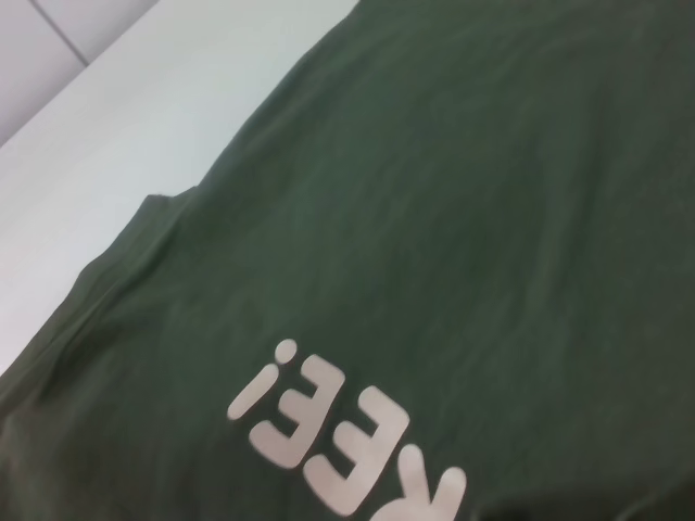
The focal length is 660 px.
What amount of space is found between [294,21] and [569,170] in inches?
12.88

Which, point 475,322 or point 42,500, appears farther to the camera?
point 42,500

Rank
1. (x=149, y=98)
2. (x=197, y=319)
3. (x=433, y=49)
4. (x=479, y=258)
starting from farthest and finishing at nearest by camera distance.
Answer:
(x=149, y=98) > (x=433, y=49) > (x=197, y=319) > (x=479, y=258)

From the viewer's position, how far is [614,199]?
0.328 metres

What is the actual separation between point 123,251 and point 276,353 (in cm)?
18.5

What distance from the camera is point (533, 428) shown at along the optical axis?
27.6 centimetres

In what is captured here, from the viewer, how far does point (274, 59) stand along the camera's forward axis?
0.557 m

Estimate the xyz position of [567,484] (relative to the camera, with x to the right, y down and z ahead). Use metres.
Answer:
(0.083, 0.086, 0.257)

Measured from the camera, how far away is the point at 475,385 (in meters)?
0.299

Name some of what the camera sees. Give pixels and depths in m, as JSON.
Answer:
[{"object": "shirt", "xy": [456, 217], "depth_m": 0.365}]

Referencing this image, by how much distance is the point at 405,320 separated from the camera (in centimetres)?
33.6

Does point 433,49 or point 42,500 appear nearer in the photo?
point 42,500

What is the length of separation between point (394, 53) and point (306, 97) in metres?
0.073

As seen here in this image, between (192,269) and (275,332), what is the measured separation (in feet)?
0.303

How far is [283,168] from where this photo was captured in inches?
18.02

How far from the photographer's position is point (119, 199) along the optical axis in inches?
21.01

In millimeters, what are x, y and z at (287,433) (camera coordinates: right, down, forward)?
(-33, 85, 329)

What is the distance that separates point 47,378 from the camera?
425 mm
